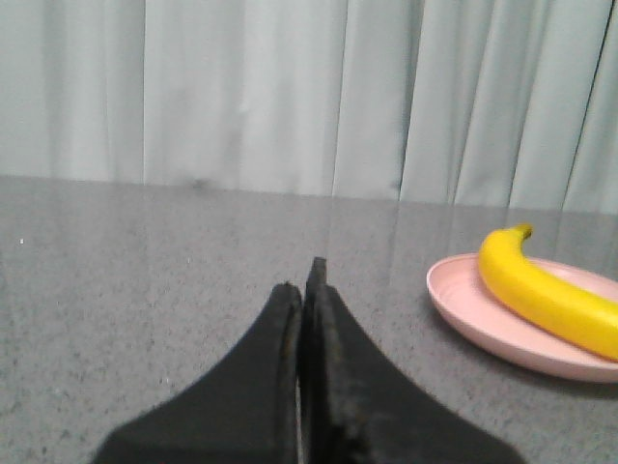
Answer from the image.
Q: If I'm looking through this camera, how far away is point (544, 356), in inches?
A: 13
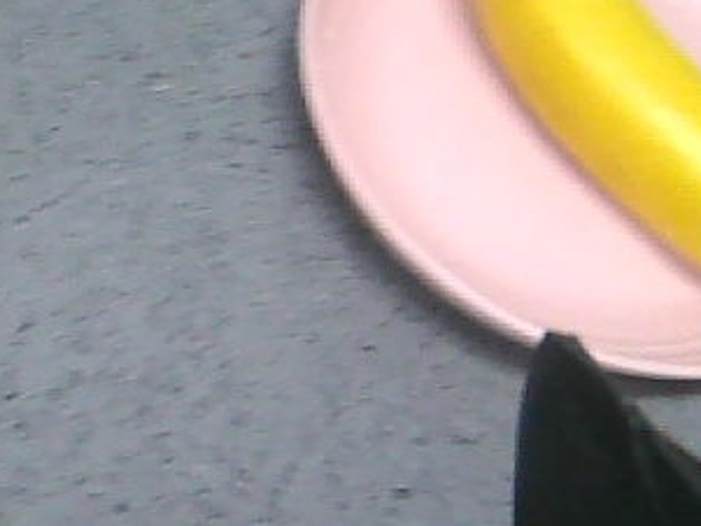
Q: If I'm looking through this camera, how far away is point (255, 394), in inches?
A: 12
